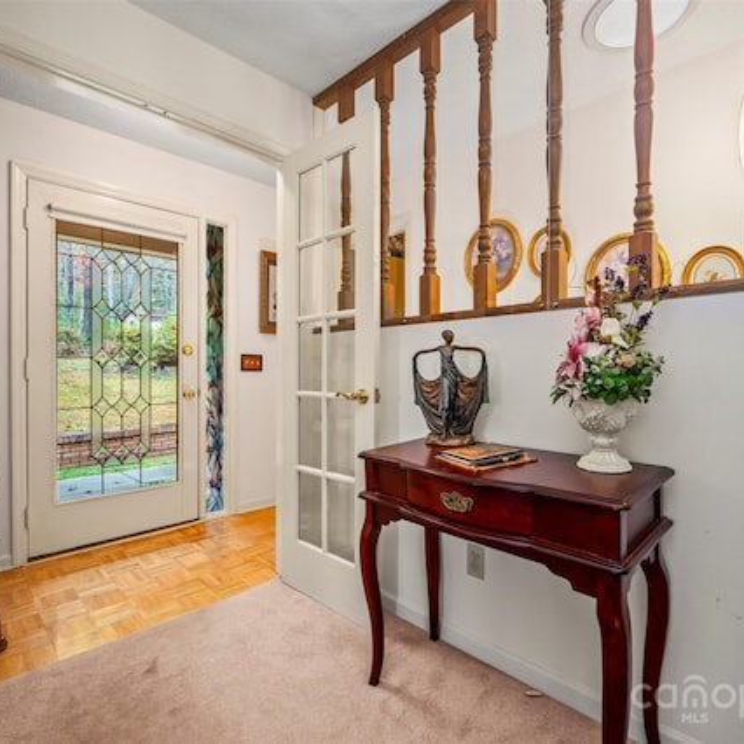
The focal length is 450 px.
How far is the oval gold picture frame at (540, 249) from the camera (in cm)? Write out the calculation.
Edges: (540, 228), (539, 277)
Physical span ≈ 31.8 cm
Span in the image = √((540 − 539)² + (277 − 228)²) = 49 px
Distance from the camera = focal length × physical span / span in the image = 450 × 31.8 / 49 = 292.0 cm
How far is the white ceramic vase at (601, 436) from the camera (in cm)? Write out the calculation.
Edges: (601, 400), (601, 474)
Physical span ≈ 19.2 cm
Span in the image = 474 − 400 = 74 px
Distance from the camera = focal length × physical span / span in the image = 450 × 19.2 / 74 = 116.8 cm
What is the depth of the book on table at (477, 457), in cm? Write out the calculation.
Edges: (437, 455), (528, 455)
Physical span ≈ 26.5 cm
Span in the image = 528 − 437 = 91 px
Distance from the camera = focal length × physical span / span in the image = 450 × 26.5 / 91 = 131.0 cm
